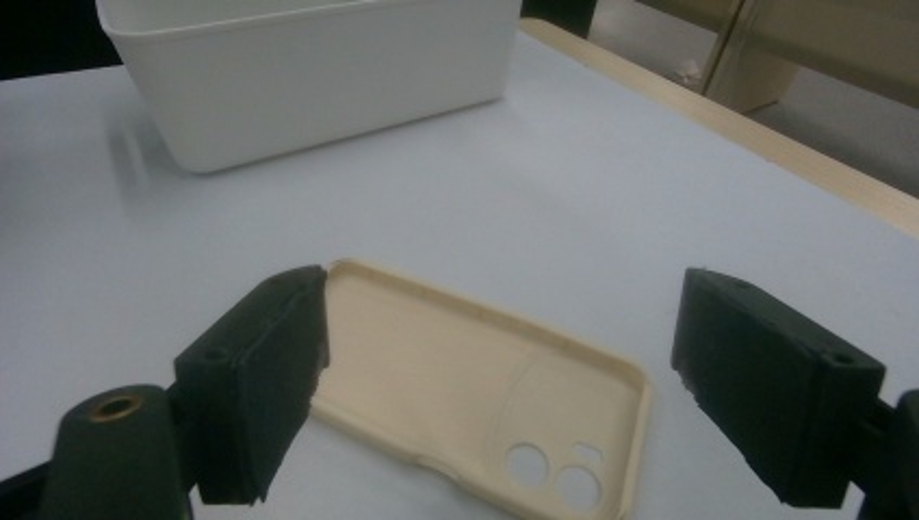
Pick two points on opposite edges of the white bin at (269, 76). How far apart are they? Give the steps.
Actual span ≈ 25.5 cm
Edges: (137, 85), (503, 85)
Apparent span = 503 − 137 = 366 px
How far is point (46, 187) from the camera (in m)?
0.297
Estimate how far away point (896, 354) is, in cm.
23.3
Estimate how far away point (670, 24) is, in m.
2.531
